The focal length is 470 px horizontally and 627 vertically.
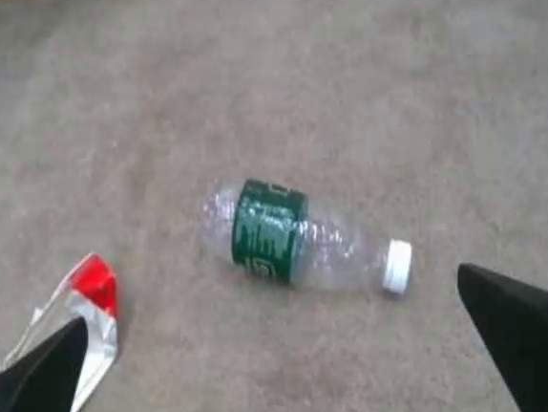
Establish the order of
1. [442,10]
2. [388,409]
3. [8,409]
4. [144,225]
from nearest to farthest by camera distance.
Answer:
1. [8,409]
2. [388,409]
3. [144,225]
4. [442,10]

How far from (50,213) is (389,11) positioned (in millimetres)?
482

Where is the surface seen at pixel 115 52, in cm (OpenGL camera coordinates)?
(-24.9, 18.1, -72.9)

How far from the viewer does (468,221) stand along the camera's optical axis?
42.4 cm

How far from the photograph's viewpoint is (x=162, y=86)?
0.644m

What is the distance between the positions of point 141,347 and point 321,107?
0.959 feet

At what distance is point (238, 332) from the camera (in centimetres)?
39.0

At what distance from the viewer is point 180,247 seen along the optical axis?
45.8 cm

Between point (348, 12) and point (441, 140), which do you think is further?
point (348, 12)

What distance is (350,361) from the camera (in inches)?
14.14

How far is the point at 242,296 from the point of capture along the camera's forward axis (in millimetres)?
411

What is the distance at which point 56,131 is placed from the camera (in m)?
0.618

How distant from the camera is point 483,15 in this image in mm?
618

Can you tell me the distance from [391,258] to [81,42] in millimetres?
619

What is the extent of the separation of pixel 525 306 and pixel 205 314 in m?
0.327

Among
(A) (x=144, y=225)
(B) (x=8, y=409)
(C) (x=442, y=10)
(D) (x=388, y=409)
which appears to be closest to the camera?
(B) (x=8, y=409)

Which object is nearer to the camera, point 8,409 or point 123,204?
point 8,409

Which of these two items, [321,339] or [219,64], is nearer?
[321,339]

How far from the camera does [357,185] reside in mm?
470

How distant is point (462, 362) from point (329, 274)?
0.108 metres

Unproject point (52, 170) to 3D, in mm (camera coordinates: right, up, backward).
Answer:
(-276, 33, -569)

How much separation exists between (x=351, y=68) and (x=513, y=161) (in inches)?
8.27

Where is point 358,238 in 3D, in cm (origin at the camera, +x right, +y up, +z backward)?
(6.7, -2.0, -38.2)
